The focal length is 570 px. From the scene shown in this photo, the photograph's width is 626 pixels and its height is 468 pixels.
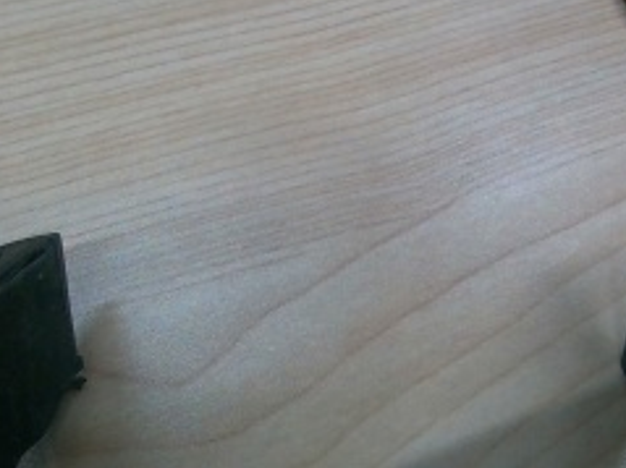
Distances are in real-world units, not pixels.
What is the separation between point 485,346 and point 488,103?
0.060 meters

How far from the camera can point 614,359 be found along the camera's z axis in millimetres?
113

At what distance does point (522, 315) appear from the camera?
116 millimetres

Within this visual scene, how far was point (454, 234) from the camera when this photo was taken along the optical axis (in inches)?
4.83

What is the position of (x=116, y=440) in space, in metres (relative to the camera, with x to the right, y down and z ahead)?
(-0.036, 0.038, 0.102)

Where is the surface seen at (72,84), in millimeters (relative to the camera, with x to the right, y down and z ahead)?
(-58, -36, 134)

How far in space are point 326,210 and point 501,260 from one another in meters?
0.038

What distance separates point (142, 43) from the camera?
0.140 metres

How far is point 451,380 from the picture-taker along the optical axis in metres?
0.109

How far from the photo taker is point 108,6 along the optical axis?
145 mm

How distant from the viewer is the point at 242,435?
4.07 inches

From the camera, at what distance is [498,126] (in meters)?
0.135

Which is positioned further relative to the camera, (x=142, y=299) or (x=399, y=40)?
(x=399, y=40)

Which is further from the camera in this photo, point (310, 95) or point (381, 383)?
point (310, 95)

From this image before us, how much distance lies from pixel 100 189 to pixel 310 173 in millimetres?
46

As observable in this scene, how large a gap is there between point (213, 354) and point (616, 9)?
0.138 metres

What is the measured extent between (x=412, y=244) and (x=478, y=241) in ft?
0.046

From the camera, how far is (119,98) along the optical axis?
0.133 meters

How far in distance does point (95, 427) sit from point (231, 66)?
0.284 ft

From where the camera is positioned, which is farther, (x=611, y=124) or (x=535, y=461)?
(x=611, y=124)

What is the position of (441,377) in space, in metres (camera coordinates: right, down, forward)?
(0.025, 0.028, 0.110)
